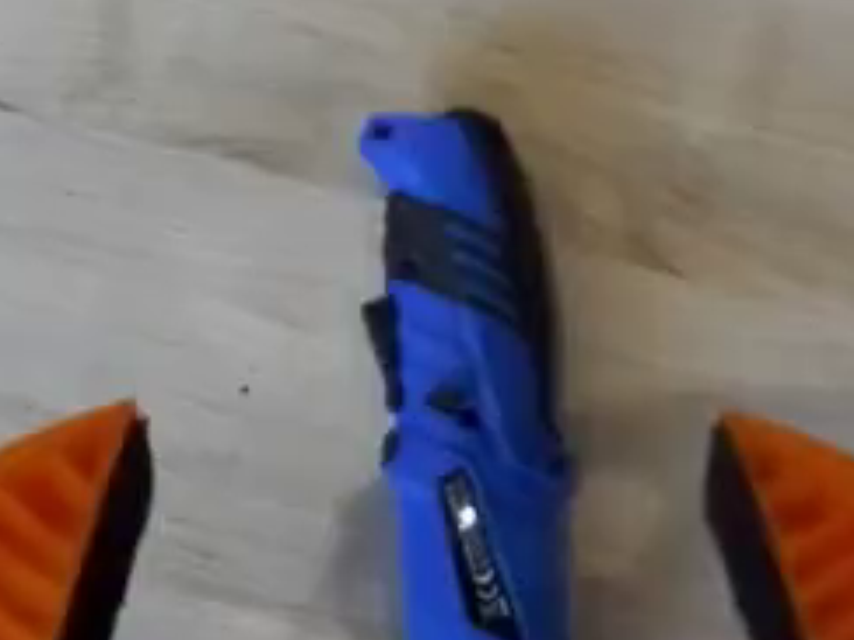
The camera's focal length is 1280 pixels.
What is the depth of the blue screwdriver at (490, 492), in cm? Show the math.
Physical size ~ 5.0 cm
Endpoints: (396, 503), (570, 484)
Apparent size = sqrt((570 - 396)**2 + (503 - 484)**2) = 175 px
Depth = focal length * physical size / apparent size = 1280 * 5.0 / 175 = 36.6 cm
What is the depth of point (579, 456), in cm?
39.9
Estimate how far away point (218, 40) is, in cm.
41.4
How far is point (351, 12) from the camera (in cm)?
41.1
